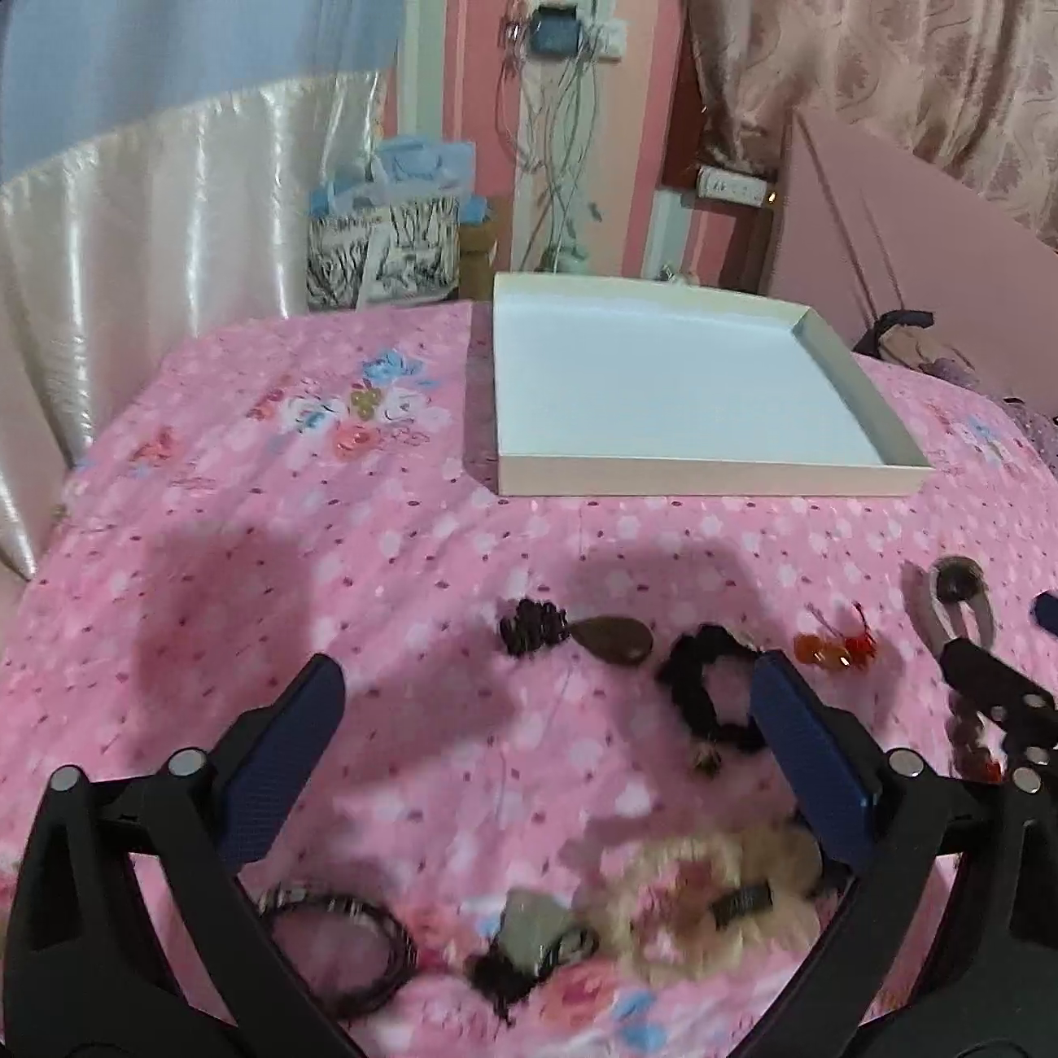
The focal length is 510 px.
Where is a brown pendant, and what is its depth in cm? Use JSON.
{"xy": [615, 640], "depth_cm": 23.5}
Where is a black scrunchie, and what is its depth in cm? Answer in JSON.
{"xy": [709, 692], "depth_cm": 22.2}
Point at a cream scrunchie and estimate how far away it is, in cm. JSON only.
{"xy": [709, 896], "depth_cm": 15.5}
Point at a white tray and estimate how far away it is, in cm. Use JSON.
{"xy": [709, 486], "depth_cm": 29.7}
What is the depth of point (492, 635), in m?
0.235
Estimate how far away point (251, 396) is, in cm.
32.1
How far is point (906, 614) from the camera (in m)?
0.257
